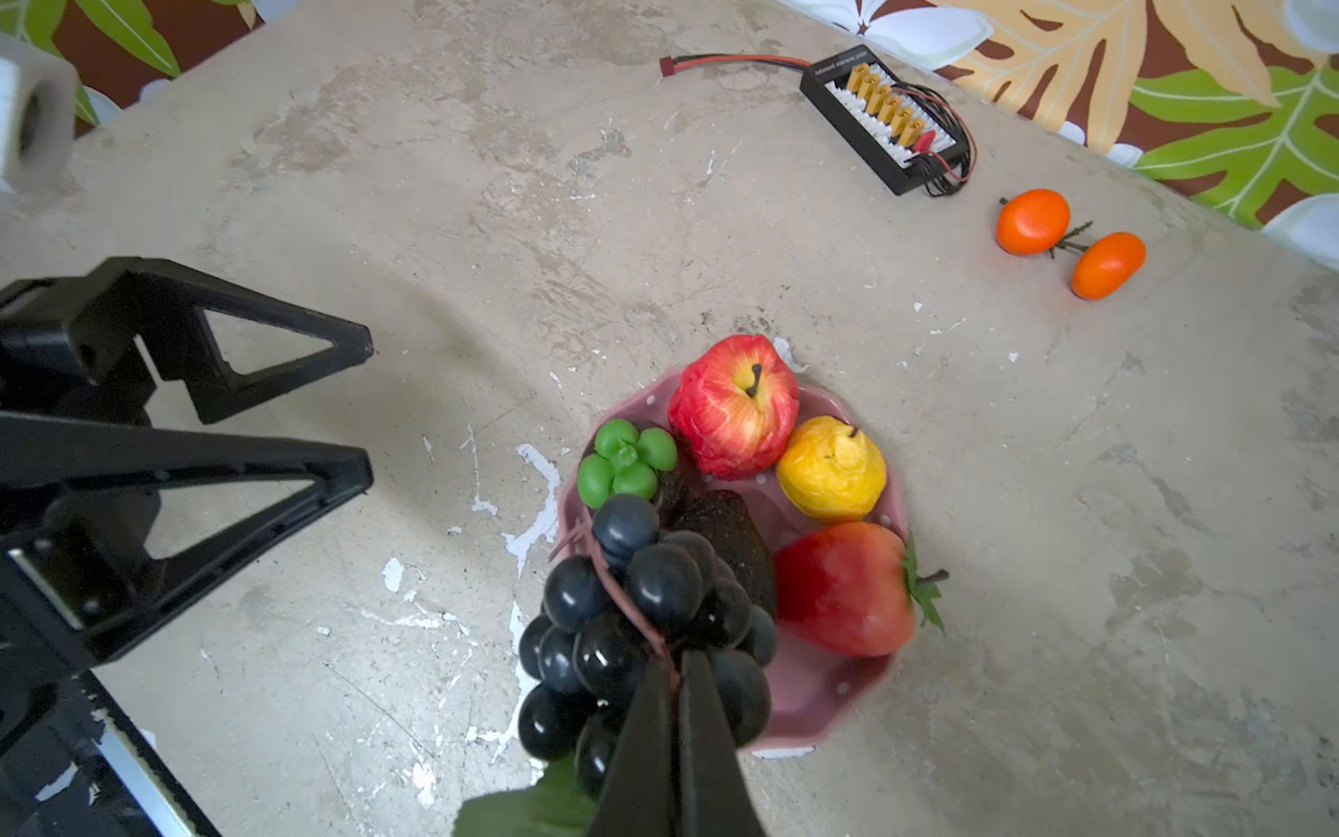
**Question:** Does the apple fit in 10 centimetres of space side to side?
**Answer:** Yes.

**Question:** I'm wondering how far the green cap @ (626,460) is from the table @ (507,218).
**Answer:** ~23.9 centimetres

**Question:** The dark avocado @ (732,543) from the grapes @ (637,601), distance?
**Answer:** The distance is about 12.6 centimetres.

